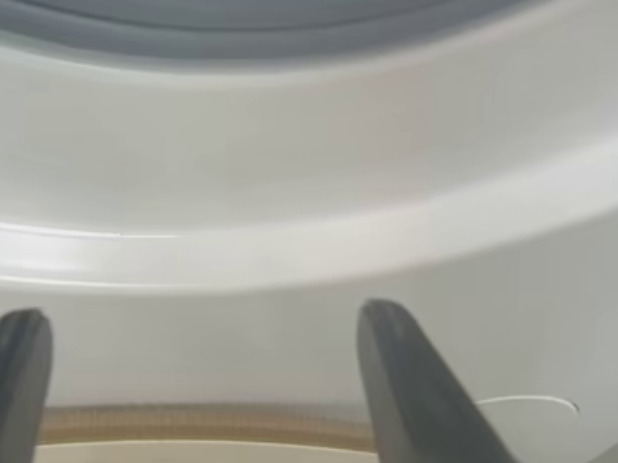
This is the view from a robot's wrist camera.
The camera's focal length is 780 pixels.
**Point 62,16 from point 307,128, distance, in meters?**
0.081 meters

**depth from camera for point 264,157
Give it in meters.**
0.242 meters

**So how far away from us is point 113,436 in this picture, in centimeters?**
30.6 centimeters

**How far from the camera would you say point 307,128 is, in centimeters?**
23.7 centimeters

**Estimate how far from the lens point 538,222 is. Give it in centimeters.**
26.7 centimeters

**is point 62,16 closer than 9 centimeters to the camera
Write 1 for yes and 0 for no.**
0

